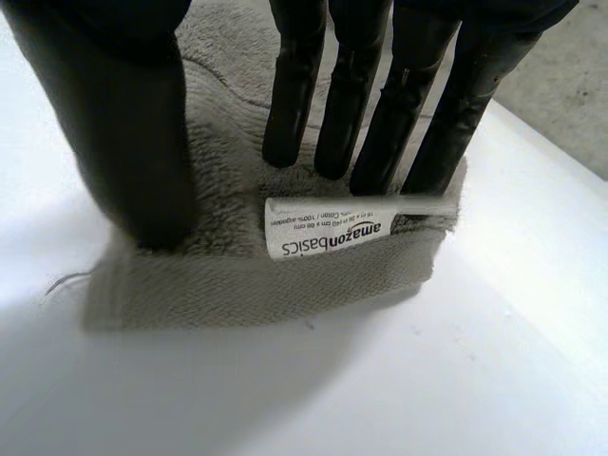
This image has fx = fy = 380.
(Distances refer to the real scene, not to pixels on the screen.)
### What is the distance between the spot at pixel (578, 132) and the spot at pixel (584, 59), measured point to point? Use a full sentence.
The straight-line distance between the spot at pixel (578, 132) and the spot at pixel (584, 59) is 4.2 inches.

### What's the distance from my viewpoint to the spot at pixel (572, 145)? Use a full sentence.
The spot at pixel (572, 145) lies at roughly 22.9 inches from the camera.

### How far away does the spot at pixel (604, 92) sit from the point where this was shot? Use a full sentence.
The camera's distance to the spot at pixel (604, 92) comes out to 21.4 inches.

